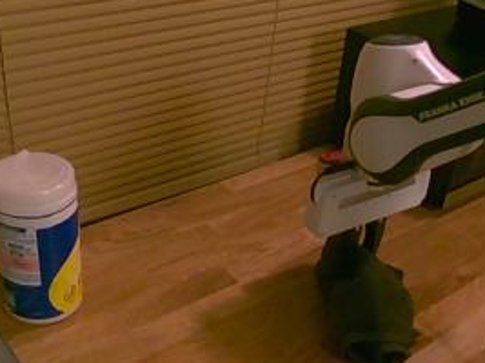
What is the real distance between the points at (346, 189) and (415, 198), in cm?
14.2
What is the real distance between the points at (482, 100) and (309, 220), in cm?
31.4
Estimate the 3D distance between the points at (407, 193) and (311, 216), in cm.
15.6
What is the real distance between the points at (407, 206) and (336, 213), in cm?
13.3
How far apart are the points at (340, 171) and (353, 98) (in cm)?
9.3
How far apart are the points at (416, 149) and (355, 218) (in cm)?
22.9
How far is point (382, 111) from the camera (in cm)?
77.0
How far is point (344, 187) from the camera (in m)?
0.926
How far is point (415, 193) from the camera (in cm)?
101.2
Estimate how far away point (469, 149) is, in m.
0.837
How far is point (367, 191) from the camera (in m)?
0.959
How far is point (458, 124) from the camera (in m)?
0.712
